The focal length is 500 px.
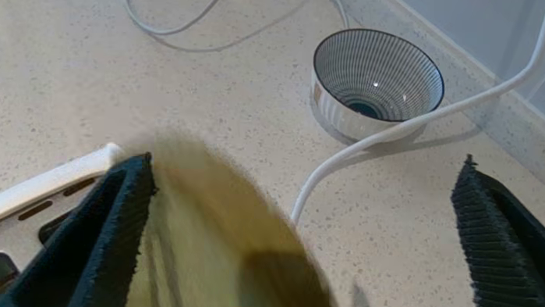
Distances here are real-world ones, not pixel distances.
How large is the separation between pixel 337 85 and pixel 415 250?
16.3 cm

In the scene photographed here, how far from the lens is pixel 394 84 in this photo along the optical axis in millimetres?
479

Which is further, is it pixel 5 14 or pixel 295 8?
pixel 295 8

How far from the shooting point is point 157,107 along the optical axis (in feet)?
1.49

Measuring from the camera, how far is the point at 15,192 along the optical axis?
7.52 inches

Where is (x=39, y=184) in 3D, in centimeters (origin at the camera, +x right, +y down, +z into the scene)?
(-9.1, 1.2, 19.4)

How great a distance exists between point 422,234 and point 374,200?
0.157ft

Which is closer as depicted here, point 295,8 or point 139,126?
point 139,126

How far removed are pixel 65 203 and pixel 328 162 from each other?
278 mm

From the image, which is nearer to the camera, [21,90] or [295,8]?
[21,90]

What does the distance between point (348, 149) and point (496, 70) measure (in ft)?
0.56

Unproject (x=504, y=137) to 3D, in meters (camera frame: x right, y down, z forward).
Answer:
(0.225, -0.014, 0.495)

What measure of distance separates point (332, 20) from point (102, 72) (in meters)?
0.26

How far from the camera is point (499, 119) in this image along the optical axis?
19.44 inches

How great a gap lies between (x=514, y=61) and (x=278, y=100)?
218mm

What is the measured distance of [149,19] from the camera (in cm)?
53.0

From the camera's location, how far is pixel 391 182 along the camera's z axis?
17.56 inches

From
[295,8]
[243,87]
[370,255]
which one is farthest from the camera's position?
[295,8]

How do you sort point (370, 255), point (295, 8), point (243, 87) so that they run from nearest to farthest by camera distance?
point (370, 255), point (243, 87), point (295, 8)

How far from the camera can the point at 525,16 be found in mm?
453

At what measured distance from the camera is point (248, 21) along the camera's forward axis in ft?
1.83

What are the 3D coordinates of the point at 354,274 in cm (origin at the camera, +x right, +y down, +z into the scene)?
(6.3, 9.2, 37.9)

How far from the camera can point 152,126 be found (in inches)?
17.18
